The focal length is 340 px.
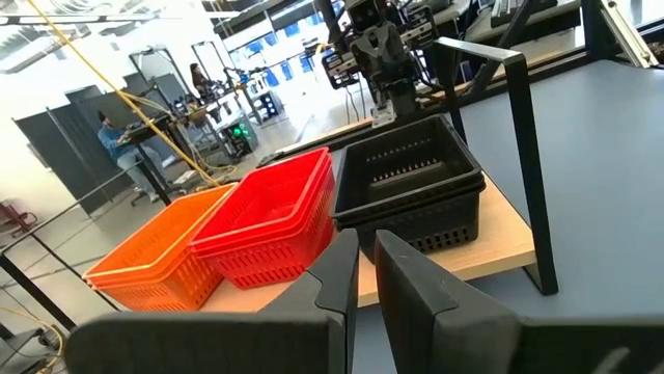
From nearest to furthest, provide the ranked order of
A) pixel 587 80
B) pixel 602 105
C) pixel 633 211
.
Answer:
pixel 633 211 < pixel 602 105 < pixel 587 80

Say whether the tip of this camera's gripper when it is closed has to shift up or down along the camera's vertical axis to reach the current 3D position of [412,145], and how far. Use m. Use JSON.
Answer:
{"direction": "up", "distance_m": 0.068}

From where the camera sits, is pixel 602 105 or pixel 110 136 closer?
pixel 602 105

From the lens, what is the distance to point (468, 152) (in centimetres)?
25.2

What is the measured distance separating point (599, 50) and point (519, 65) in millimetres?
621

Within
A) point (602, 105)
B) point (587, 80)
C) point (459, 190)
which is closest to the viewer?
point (459, 190)

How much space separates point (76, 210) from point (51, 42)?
2.185 m

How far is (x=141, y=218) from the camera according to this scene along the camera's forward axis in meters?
3.788

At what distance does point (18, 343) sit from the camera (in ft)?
7.142

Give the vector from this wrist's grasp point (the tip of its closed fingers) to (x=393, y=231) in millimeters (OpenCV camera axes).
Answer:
(34, 12, 144)

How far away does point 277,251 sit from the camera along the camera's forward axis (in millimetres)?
288

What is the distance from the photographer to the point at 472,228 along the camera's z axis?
0.250 m

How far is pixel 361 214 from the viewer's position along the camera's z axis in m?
0.249

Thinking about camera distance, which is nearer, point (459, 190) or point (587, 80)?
point (459, 190)

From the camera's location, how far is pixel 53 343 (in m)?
2.161

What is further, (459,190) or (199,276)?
(199,276)

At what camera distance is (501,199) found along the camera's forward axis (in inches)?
11.40

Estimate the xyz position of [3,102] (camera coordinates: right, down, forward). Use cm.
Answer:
(-384.5, -102.0, 386.0)

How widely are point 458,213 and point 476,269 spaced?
0.137ft

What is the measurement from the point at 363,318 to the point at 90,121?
5.588m

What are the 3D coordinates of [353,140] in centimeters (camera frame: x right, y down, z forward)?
(4.0, -10.5, 71.8)

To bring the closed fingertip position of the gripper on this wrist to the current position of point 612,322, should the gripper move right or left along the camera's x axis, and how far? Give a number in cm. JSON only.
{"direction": "right", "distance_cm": 1.9}

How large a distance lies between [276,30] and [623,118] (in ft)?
14.114

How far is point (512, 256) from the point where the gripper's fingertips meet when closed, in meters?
0.170

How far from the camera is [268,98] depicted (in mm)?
4371

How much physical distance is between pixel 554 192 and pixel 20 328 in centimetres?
346.6

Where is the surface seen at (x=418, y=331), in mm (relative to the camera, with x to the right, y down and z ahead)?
(17, 28, 67)
